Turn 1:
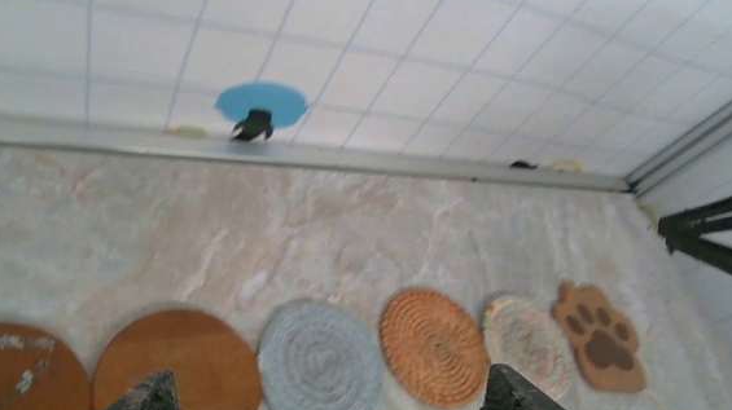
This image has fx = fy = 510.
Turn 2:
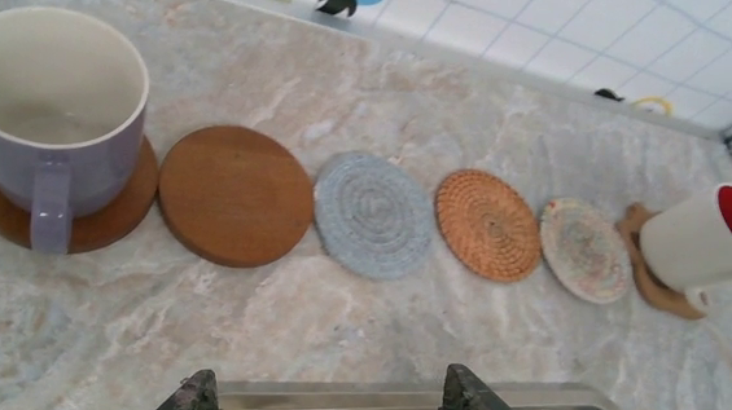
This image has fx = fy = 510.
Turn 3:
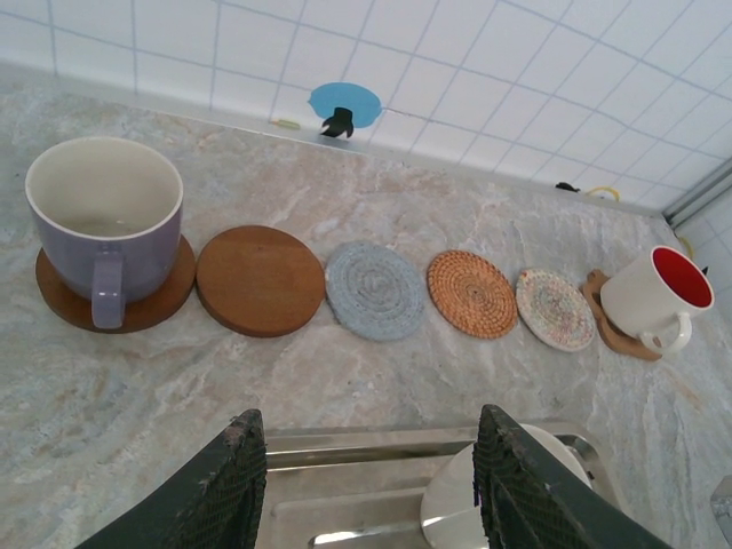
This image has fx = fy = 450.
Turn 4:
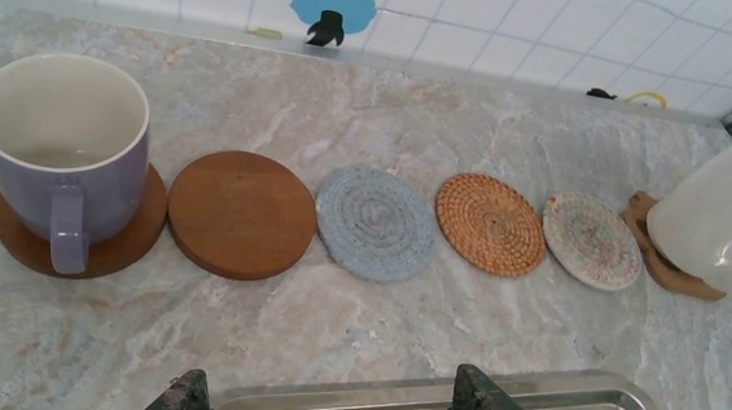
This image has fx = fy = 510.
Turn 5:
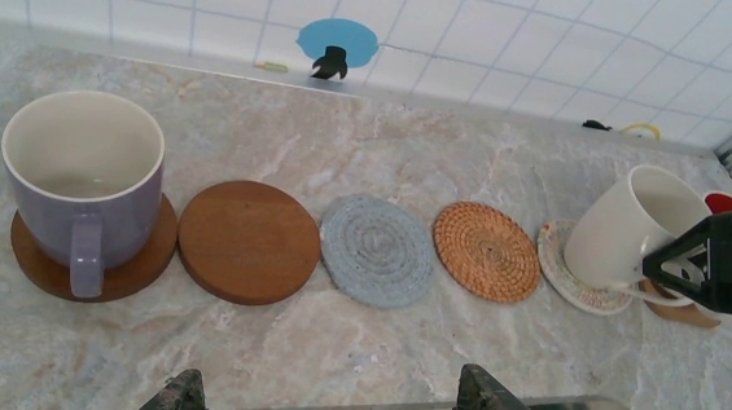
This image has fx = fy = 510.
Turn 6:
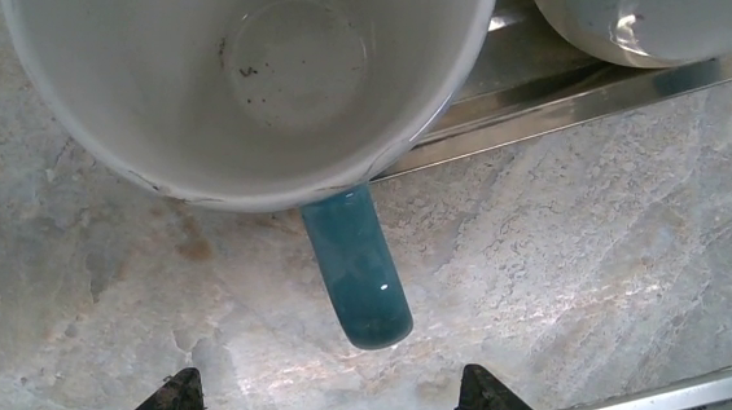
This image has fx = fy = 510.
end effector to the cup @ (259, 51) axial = 119mm.
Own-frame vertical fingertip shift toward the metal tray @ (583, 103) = Up.
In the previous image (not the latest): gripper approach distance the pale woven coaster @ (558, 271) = 326mm.
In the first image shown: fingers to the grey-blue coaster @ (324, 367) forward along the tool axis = 225mm.
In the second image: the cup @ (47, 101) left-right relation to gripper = Left.
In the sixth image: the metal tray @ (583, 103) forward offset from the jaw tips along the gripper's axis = 102mm.
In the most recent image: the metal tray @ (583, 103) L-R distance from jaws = Right: 87mm.
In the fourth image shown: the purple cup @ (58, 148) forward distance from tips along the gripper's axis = 251mm.
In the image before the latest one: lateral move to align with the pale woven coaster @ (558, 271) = Right: 216mm.
